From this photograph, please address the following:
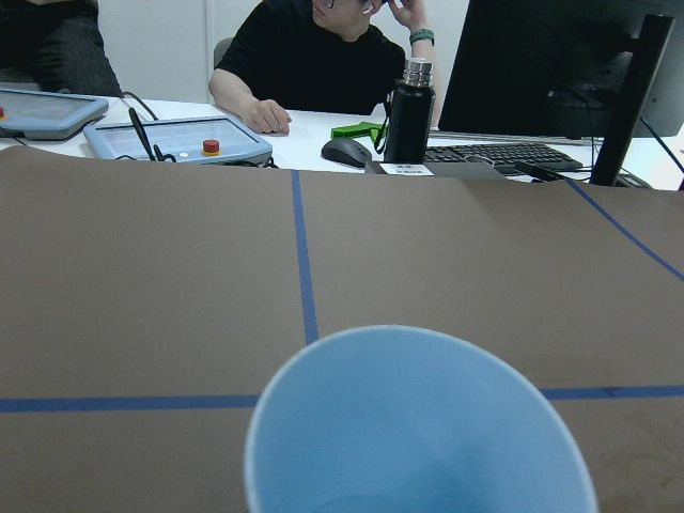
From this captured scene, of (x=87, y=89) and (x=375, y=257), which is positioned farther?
(x=87, y=89)

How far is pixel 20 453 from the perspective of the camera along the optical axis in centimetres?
26.6

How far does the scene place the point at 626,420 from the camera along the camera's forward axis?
0.347 m

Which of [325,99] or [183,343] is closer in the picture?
[183,343]

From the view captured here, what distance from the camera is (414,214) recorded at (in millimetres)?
579

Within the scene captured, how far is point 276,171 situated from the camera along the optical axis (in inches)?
24.85

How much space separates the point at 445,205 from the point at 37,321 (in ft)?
1.457

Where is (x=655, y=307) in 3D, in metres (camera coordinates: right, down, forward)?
(0.304, 0.051, 0.476)

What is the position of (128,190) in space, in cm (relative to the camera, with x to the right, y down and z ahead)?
(-23.3, -7.0, 53.7)

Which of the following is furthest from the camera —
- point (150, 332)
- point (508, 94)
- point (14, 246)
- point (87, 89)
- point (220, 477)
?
point (87, 89)

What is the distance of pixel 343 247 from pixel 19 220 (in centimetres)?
30.5

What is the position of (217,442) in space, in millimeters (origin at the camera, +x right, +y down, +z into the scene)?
(-73, 110, 288)

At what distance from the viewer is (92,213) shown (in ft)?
1.597

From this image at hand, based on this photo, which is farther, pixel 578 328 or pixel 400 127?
pixel 400 127

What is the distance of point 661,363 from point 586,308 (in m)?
0.077

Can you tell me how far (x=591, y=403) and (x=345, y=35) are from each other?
0.944 meters

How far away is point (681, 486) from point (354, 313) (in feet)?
0.805

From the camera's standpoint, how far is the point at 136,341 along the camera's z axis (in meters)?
0.349

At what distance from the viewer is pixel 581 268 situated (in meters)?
0.522

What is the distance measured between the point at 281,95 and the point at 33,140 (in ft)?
1.676

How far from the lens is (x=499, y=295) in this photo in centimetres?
45.8

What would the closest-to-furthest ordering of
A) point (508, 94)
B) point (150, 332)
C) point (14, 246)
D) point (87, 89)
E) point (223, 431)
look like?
point (223, 431) → point (150, 332) → point (14, 246) → point (508, 94) → point (87, 89)

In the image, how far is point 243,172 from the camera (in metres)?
0.618
